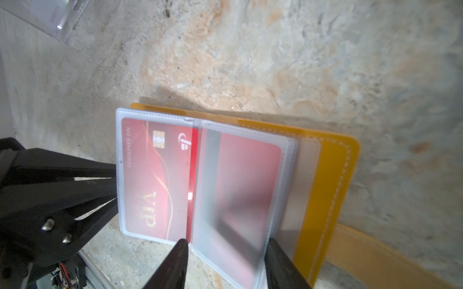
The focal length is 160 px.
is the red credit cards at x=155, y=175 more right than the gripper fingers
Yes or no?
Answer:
no
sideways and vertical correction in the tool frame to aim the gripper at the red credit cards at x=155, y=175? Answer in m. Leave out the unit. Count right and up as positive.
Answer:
(-0.048, 0.023)
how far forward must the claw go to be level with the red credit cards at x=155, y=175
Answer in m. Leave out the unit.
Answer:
0.038
